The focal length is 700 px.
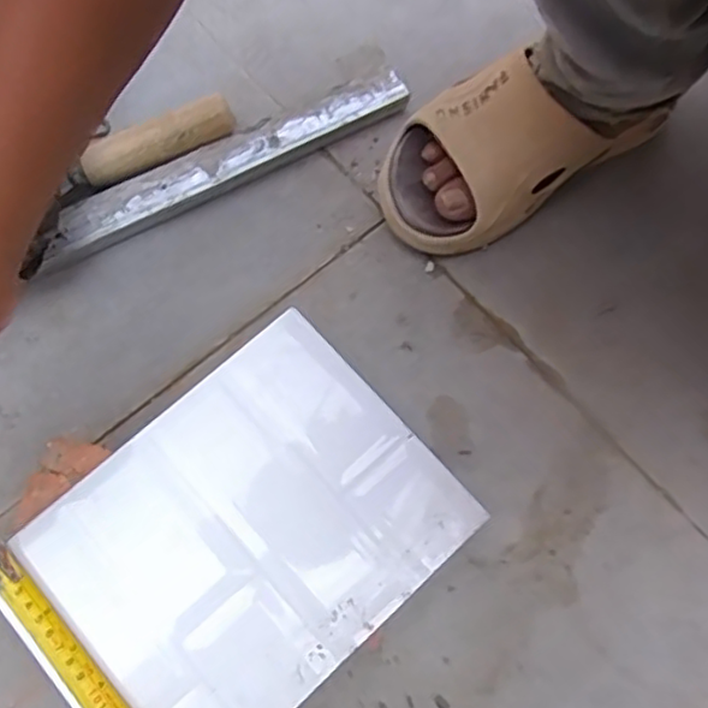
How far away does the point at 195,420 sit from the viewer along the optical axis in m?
0.42

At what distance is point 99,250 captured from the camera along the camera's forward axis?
509 mm

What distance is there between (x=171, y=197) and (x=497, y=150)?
0.24 meters

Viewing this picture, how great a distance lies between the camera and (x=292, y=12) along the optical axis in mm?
604

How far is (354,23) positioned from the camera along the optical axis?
61.0cm

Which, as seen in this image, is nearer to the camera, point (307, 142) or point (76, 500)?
point (76, 500)

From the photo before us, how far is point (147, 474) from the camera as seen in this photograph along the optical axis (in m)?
0.41

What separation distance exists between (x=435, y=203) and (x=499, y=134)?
0.06 meters

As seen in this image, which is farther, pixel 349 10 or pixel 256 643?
pixel 349 10

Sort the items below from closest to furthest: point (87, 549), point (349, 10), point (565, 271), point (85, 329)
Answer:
point (87, 549), point (85, 329), point (565, 271), point (349, 10)

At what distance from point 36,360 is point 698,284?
1.645ft

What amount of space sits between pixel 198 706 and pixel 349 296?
29.2cm

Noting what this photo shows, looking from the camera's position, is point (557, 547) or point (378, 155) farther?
point (378, 155)

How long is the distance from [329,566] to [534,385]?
0.21 metres

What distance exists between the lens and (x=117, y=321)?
50.5 cm

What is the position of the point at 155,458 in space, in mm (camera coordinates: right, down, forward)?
(-122, 64, 413)

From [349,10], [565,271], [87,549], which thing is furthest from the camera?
[349,10]

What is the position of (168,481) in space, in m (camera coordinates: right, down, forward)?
(-0.113, 0.077, 0.411)

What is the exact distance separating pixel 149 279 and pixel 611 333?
0.35 metres

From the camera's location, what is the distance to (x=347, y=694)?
439mm

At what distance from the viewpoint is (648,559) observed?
0.49 m

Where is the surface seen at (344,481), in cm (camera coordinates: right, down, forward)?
(-0.7, 7.8, 42.7)

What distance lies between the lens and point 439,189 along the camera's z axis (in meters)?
0.52
